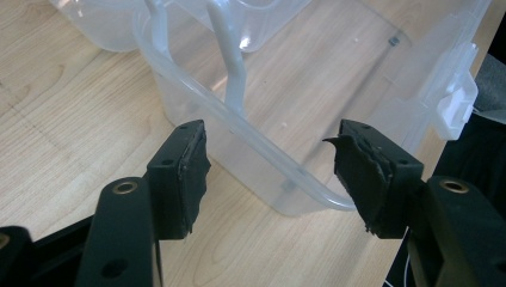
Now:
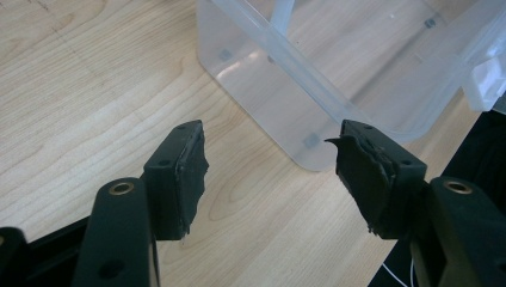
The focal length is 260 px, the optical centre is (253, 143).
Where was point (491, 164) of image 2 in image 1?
[469, 176]
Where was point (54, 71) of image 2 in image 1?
[14, 151]
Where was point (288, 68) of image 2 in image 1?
[249, 143]
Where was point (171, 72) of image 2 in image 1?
[139, 133]
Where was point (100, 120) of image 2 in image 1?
[69, 197]
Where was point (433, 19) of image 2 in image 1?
[397, 37]
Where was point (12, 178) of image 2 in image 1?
out of view
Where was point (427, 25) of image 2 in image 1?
[392, 43]
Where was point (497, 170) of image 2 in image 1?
[475, 182]
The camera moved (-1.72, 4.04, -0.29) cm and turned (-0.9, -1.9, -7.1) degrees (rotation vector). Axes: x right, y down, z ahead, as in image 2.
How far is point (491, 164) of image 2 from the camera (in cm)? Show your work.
Match in image 1: (469, 176)
Lens distortion: small
Corrected for the turn = (469, 176) rotated by (0.9, 1.9, 7.1) degrees = (478, 200)
Shift in y = 200 - 164 = 36 px
Pixels from centre = 200 - 143 = 57 px
Depth = (focal length × move down - pixels from centre × move ahead) / shift = (260 × 4.04 - 57 × (-0.29)) / 36 = (1050.4 - (-16.53)) / 36 = 1066.93 / 36 = 29.6 cm
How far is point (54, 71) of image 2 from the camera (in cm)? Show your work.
Match in image 1: (14, 151)
Lens distortion: small
Corrected for the turn = (14, 151) rotated by (0.9, 1.9, 7.1) degrees = (30, 119)
Shift in y = 119 - 71 = 48 px
Pixels from centre = 119 - 143 = -24 px
Depth = (focal length × move down - pixels from centre × move ahead) / shift = (260 × 4.04 - (-24) × (-0.29)) / 48 = (1050.4 - 6.96) / 48 = 1043.44 / 48 = 21.7 cm
